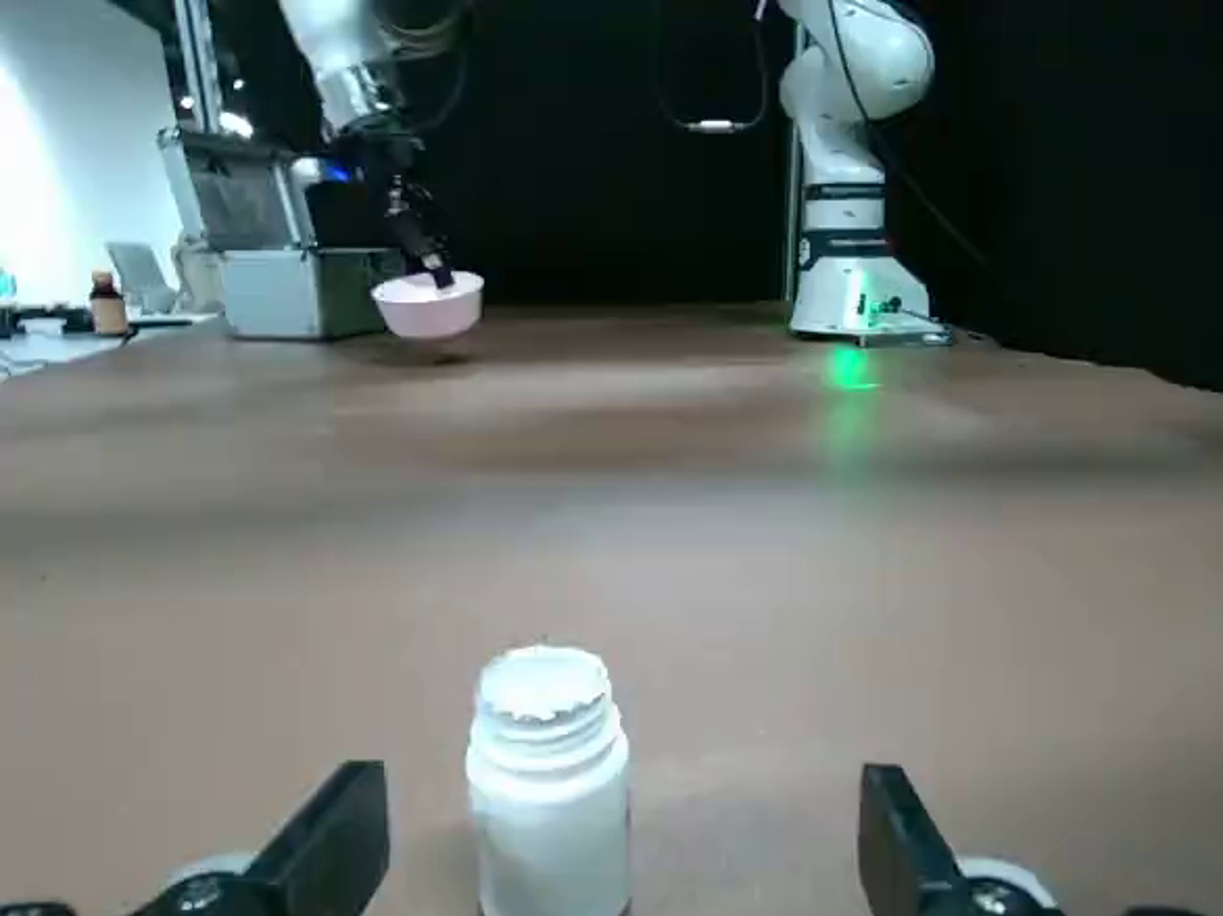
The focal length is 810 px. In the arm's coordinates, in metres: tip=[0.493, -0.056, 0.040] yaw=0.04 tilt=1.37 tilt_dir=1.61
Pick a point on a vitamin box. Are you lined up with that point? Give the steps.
Vitamin box: at (552, 804)
Where the gripper would land if lowered straight down: (630, 816)
Gap right in the image ≈ -0.014 m
Gap up in the image ≈ -0.004 m
Image right, in the arm's axes = (cos(yaw), sin(yaw)) = (cos(0.04), sin(0.04)) = (0.999, 0.040)
Image up, in the arm's axes = (-sin(yaw), cos(yaw)) = (-0.040, 0.999)
Move = gap right × image right + gap up × image up = -0.014 × (0.999, 0.040) + (-0.004) × (-0.040, 0.999) = (-0.014, -0.005) m
Goal = tip + move = (0.493, -0.056) + (-0.014, -0.005) = (0.479, -0.061) m
Distance to move = √((-0.014)² + (-0.005)²) = 0.015 m
Lined up (within 0.02 m)? 0.015 < 0.02, so yes
